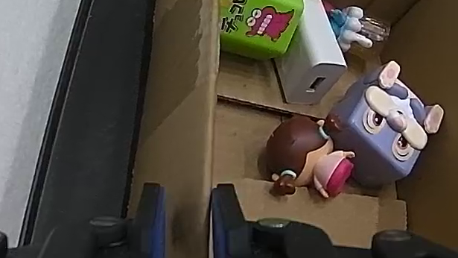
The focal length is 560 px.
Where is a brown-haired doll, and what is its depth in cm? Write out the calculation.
Position in the image: (301, 157)
Endpoints: (265, 153), (351, 160)
Apparent size = √((351 − 265)² + (160 − 153)²) = 86 px
Physical size ≈ 4.1 cm
Depth = focal length × physical size / apparent size = 560 × 4.1 / 86 = 26.7 cm
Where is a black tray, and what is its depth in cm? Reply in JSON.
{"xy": [90, 140], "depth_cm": 25.3}
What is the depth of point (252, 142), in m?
0.274
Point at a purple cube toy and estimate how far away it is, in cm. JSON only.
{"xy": [380, 120], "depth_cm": 26.0}
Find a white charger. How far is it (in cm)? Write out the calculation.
Position in the image: (309, 69)
Endpoints: (277, 58), (336, 42)
Apparent size = √((336 − 277)² + (58 − 42)²) = 61 px
Physical size ≈ 3.2 cm
Depth = focal length × physical size / apparent size = 560 × 3.2 / 61 = 29.4 cm
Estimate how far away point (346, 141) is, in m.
0.262
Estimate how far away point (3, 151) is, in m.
0.238
